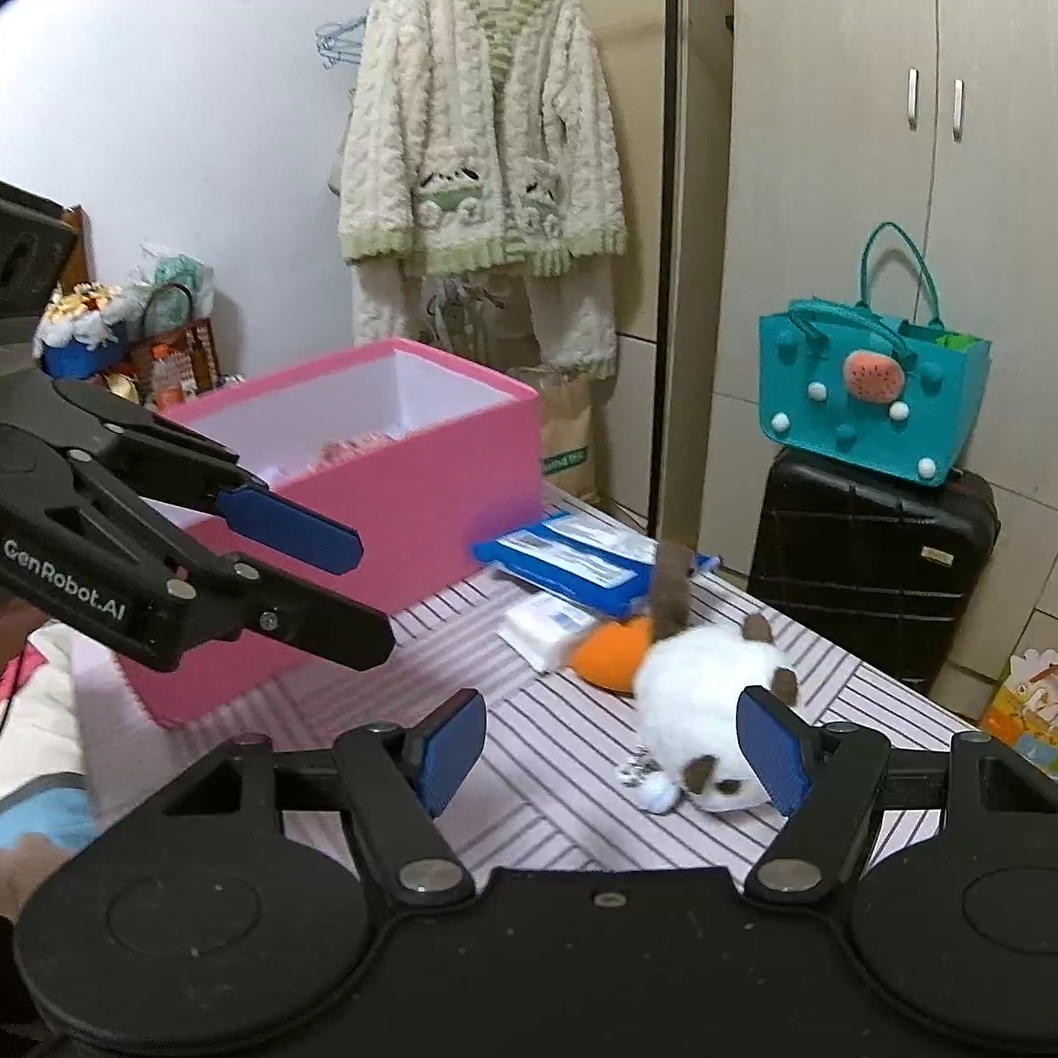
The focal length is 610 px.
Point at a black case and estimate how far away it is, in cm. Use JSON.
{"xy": [872, 560], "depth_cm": 79.5}
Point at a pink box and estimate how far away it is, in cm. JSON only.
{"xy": [456, 479], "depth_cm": 33.4}
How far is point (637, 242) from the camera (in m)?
1.135
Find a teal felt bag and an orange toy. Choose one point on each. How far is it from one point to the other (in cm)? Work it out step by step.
Teal felt bag: at (872, 391), depth ≈ 69.8 cm
Orange toy: at (606, 659), depth ≈ 29.1 cm
Difference across the image ≈ 43.0 cm
Depth difference = 69.8 - 29.1 = 40.7 cm
Distance = √(difference across the image² + depth difference²) = √(43.0² + 40.7²) = 59.2 cm
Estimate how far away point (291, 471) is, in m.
0.443
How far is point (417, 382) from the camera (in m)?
0.457
